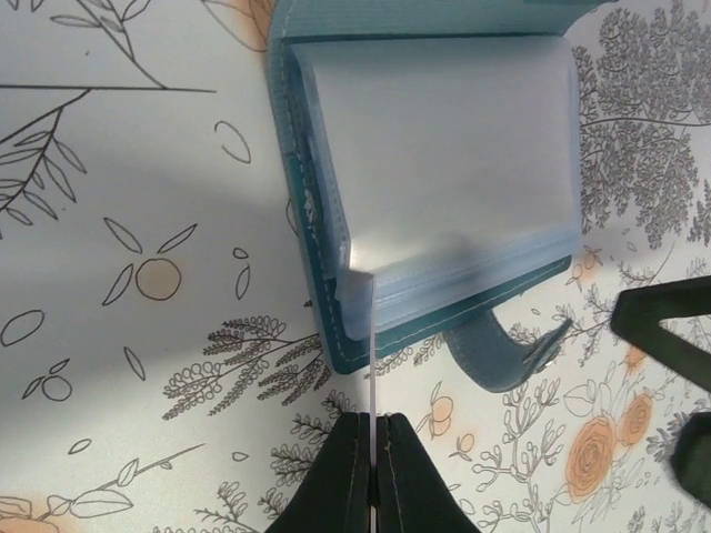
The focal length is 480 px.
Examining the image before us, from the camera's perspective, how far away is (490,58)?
133 mm

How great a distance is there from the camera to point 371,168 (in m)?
0.112

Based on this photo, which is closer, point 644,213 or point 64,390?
point 64,390

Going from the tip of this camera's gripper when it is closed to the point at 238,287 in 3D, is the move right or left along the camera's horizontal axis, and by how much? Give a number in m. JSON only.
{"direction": "left", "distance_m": 0.031}

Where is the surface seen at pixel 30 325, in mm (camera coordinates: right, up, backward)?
(-61, -11, -91)

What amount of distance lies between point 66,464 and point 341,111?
9.4cm

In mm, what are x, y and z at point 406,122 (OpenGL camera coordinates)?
(12, 35, -117)

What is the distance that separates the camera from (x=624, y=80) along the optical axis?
0.188 meters

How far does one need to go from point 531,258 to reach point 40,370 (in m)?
0.134

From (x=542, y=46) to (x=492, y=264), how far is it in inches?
2.71

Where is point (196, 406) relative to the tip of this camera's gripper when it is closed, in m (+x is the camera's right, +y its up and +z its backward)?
(-0.041, 0.002, -0.016)

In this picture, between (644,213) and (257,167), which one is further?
(644,213)

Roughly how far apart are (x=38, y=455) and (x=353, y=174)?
0.086 m

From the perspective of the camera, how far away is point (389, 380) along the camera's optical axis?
142 mm

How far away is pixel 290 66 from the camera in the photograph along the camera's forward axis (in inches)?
4.18

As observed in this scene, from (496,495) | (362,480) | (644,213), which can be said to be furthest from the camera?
(644,213)

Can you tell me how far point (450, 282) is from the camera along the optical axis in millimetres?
135

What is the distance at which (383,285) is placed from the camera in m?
0.121

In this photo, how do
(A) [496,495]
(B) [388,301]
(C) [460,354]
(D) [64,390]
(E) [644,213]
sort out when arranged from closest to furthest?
(D) [64,390], (B) [388,301], (C) [460,354], (A) [496,495], (E) [644,213]

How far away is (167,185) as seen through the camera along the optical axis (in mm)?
101

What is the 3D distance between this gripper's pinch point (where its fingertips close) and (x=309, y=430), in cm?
3.9

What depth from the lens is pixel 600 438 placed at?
0.218 meters

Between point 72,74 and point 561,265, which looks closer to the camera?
point 72,74

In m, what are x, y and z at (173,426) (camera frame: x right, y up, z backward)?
(-0.041, -0.036, -0.109)

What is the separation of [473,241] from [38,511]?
0.386 ft

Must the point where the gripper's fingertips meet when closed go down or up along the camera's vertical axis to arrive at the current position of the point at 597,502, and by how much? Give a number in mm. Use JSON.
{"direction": "down", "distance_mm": 79}

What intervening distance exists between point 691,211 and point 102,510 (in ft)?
0.895
